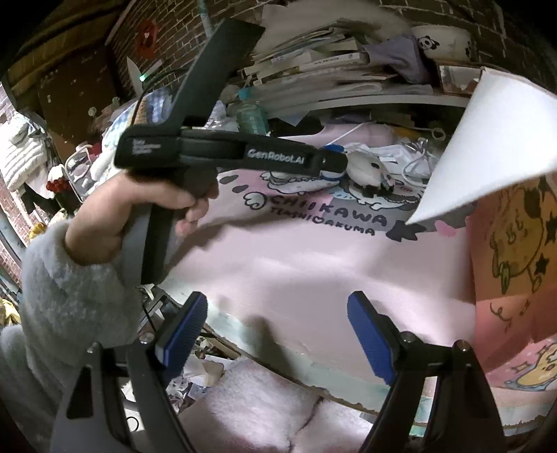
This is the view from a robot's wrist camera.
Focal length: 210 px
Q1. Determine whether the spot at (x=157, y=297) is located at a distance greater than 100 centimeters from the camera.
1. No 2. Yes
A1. 1. No

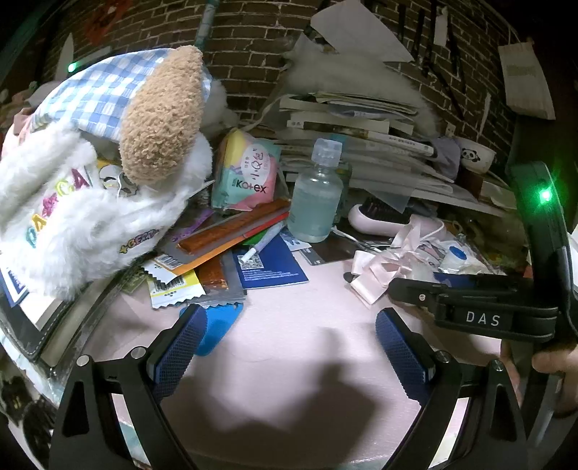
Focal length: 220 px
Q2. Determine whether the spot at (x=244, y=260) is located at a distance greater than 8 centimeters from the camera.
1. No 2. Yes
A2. 2. Yes

